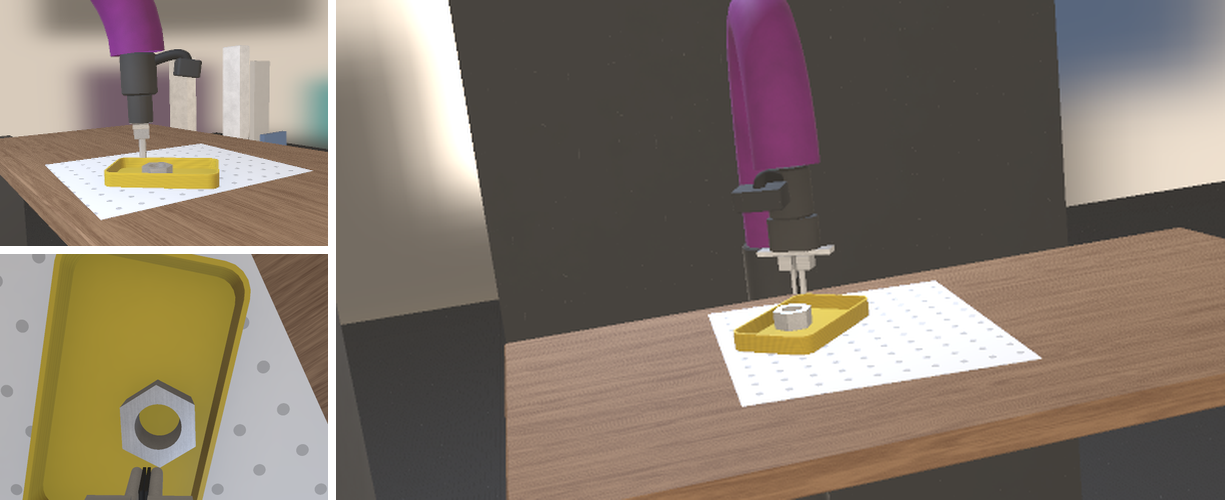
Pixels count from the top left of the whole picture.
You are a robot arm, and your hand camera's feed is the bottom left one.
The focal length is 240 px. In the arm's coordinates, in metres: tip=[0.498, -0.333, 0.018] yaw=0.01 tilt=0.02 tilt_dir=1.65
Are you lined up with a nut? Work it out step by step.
Nut: at (150, 442)
Going straight down, the gripper lands at: (151, 447)
Gap right in the image ≈ -0.001 m
Gap up in the image ≈ 0.009 m
Image right, in the arm's axes = (cos(yaw), sin(yaw)) = (cos(0.01), sin(0.01)) = (1.000, 0.010)
Image up, in the arm's axes = (-sin(yaw), cos(yaw)) = (-0.010, 1.000)
Move = gap right * image right + gap up * image up = -0.001 * (1.000, 0.010) + 0.009 * (-0.010, 1.000) = (-0.001, 0.009) m
Target = tip + move = (0.498, -0.333) + (-0.001, 0.009) = (0.497, -0.324) m
Distance to move = sqrt((-0.001)^2 + 0.009^2) = 0.009 m
Lined up (within 0.02 m)? 0.009 < 0.02, so yes
